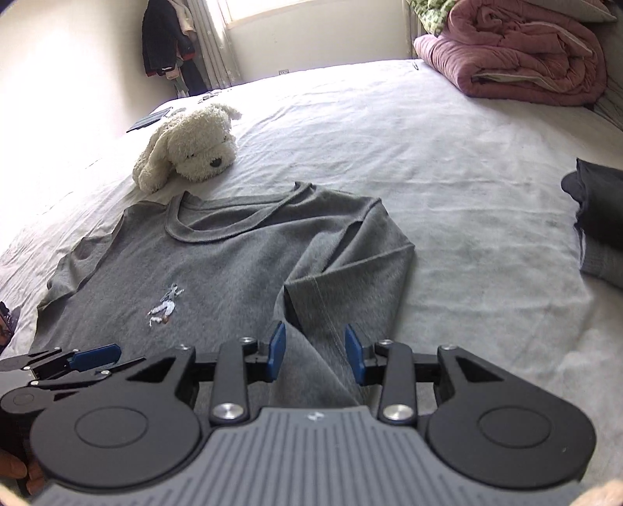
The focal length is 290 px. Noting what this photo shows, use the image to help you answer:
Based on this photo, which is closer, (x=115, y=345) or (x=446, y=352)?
(x=446, y=352)

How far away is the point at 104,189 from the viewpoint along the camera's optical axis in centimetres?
61.1

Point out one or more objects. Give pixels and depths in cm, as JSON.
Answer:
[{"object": "pink quilt", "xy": [518, 55], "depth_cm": 43.6}, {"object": "folded-over sleeve", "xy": [351, 273], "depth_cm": 22.1}]

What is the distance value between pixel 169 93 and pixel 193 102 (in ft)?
4.313

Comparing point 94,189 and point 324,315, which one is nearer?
point 324,315

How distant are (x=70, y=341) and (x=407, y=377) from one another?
1.221 ft

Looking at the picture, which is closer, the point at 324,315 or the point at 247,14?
the point at 324,315

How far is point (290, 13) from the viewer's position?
1.642 m

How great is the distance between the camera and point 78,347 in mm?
239

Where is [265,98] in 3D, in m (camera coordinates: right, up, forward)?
(-0.155, 0.520, 0.828)

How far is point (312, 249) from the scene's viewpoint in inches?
10.52

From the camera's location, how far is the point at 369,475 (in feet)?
0.127

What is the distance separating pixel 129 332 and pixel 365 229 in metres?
0.253

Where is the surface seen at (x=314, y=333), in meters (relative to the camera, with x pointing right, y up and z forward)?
(0.001, -0.050, 0.192)

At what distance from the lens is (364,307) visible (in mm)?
203

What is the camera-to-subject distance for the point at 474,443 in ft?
0.137

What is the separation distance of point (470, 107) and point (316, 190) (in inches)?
17.05

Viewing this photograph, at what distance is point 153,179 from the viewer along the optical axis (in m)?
0.461
